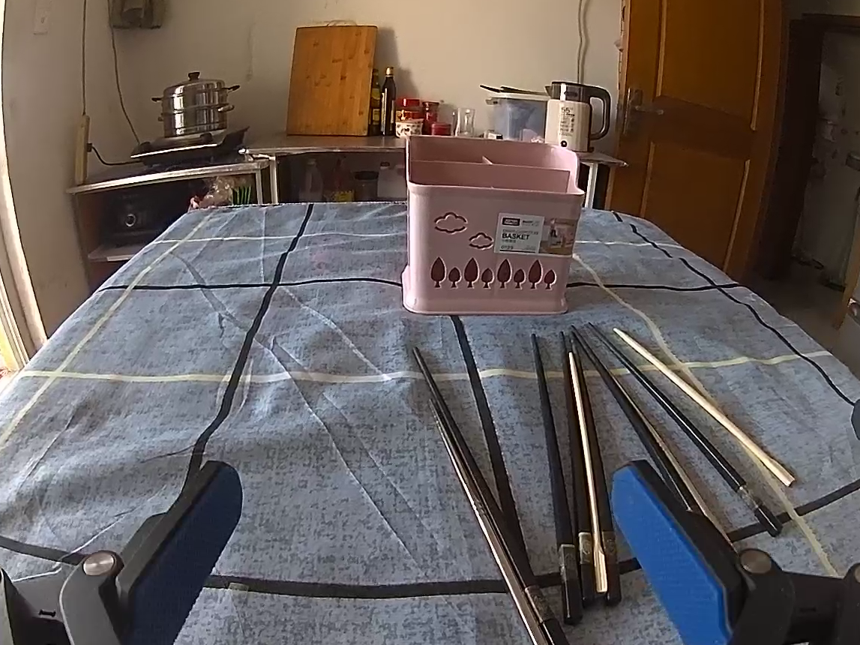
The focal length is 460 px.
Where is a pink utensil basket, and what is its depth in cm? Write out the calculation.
Position in the image: (494, 208)
Opposite edges: (408, 224), (575, 230)
Span in the image = √((575 - 408)² + (230 - 224)²) = 167 px
Physical span ≈ 14.0 cm
Distance = focal length × physical span / span in the image = 460 × 14.0 / 167 = 38.6 cm
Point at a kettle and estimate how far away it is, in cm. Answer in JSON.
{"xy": [569, 110], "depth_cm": 125.8}
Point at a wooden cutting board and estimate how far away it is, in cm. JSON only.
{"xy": [331, 56], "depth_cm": 145.6}
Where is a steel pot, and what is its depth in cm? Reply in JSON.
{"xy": [199, 103], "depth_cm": 124.1}
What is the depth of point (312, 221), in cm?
61.3
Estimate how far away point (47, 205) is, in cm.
103.8
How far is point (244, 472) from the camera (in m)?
0.221
